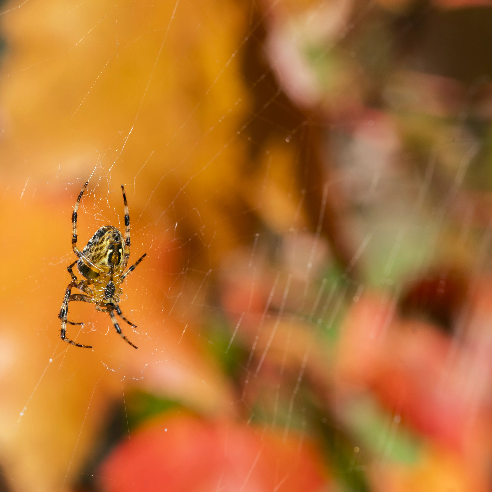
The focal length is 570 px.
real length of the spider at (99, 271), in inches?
Approximately 1.3in.
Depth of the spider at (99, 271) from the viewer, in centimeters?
Approximately 11.4cm.
